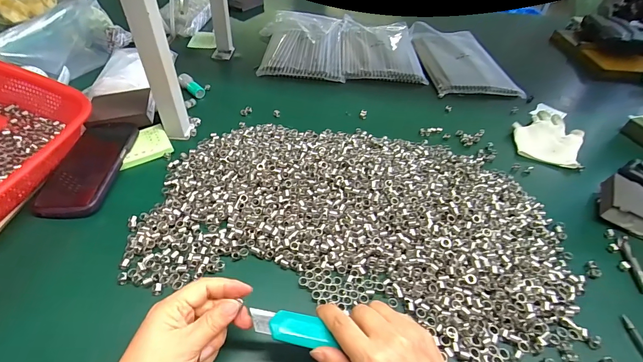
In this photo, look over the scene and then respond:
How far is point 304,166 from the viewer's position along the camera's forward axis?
45.2 cm

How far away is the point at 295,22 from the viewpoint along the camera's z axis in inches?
33.64

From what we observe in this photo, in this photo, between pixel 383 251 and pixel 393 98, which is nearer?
pixel 383 251

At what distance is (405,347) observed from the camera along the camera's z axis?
23.8 centimetres

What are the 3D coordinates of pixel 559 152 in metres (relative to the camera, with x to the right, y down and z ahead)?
(0.404, -0.049, 0.555)

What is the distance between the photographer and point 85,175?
44.9cm

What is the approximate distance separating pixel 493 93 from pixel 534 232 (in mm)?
390

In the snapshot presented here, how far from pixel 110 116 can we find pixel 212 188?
0.763 feet

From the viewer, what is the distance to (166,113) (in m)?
0.490

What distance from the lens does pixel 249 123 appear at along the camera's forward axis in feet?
1.926

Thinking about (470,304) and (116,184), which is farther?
(116,184)

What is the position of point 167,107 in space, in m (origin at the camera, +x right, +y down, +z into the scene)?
(-0.229, -0.110, 0.486)

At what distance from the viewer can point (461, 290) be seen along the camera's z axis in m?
0.343

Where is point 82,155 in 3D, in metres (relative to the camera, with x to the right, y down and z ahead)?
(-0.346, -0.037, 0.473)

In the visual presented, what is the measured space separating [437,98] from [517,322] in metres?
0.484

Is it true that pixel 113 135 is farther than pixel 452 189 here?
Yes

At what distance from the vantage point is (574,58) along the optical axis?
0.905 m

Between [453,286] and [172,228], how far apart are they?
327 millimetres

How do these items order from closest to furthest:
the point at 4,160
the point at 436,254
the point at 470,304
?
1. the point at 470,304
2. the point at 436,254
3. the point at 4,160

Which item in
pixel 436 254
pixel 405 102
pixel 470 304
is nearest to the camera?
pixel 470 304

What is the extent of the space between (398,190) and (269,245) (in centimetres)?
18.5

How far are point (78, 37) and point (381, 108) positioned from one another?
2.220 feet

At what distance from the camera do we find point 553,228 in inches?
17.10
